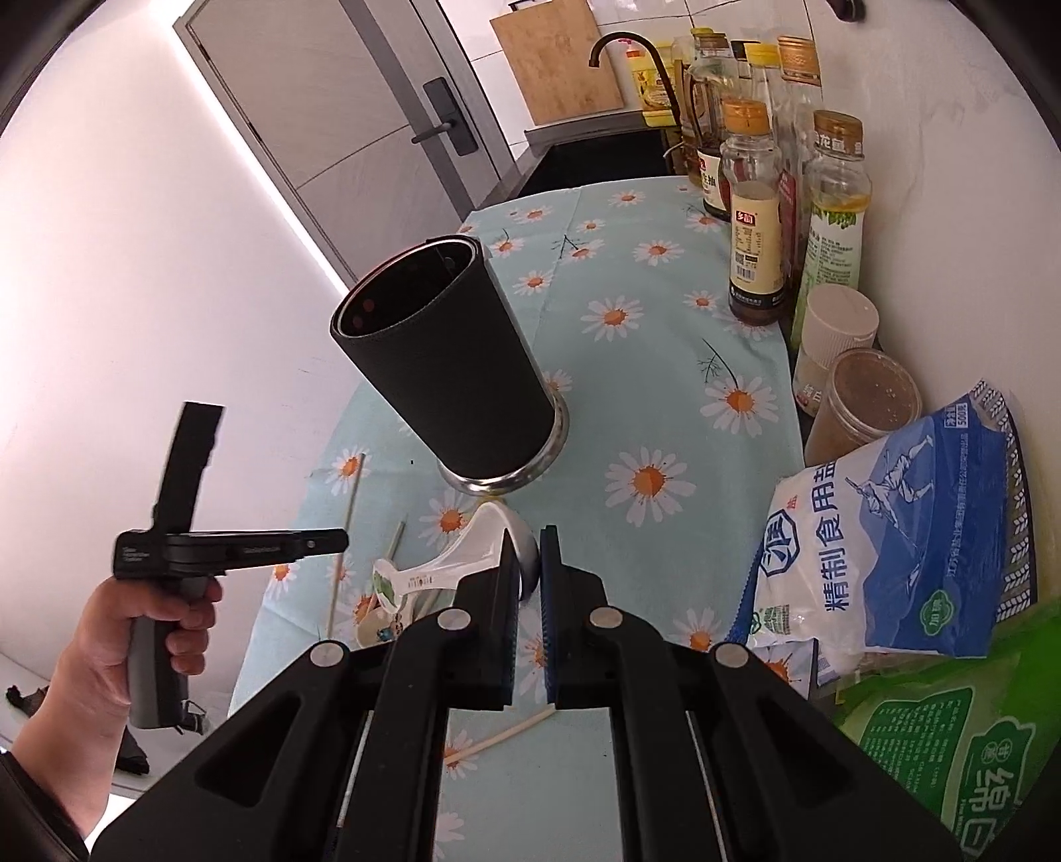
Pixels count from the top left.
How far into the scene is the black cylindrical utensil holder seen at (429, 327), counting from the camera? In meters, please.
0.203 meters
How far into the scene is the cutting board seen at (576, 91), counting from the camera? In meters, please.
0.765 meters
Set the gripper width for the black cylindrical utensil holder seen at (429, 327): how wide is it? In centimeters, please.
9.4 centimeters
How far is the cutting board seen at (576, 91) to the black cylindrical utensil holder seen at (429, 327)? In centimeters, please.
103.3 centimeters
